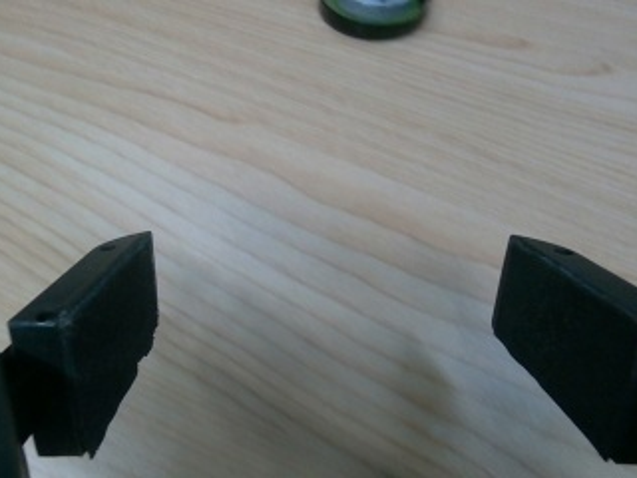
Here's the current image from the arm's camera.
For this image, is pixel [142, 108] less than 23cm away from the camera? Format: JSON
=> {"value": true}
